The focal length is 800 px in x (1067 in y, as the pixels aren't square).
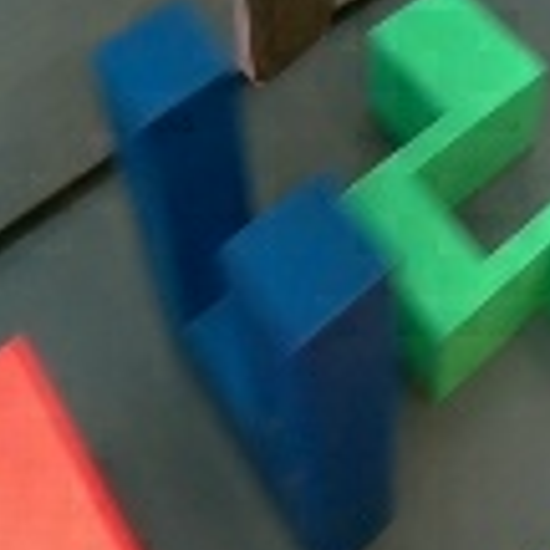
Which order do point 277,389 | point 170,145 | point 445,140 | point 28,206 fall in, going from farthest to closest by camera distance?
point 28,206 > point 445,140 > point 170,145 > point 277,389

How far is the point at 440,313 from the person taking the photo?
0.865 feet

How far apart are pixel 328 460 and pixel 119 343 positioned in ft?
0.41

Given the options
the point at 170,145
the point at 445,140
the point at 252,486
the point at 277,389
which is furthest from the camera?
the point at 445,140

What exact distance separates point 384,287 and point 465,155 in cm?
14.0

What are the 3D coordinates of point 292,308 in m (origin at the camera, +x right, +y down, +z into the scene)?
(0.004, 0.006, 0.183)

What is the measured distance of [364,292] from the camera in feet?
0.60

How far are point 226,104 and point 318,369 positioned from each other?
73 millimetres

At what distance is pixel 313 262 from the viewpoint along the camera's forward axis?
18.8 cm

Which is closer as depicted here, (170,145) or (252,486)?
(170,145)

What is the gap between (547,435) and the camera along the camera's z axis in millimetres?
270

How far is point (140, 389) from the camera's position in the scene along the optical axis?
30.0 centimetres

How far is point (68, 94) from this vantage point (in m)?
0.34

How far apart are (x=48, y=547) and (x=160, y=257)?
7.6 cm

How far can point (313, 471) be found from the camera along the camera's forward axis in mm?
210

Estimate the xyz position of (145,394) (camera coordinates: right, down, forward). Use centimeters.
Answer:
(-4.6, 3.3, 29.8)

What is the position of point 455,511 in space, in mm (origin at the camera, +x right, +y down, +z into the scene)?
(61, 60, 260)

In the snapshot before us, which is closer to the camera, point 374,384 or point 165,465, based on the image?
point 374,384

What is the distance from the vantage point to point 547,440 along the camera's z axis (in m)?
0.27

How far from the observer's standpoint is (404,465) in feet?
0.89

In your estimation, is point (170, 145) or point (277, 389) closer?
point (277, 389)

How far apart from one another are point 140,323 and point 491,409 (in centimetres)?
13.5

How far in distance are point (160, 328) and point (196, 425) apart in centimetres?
3.7
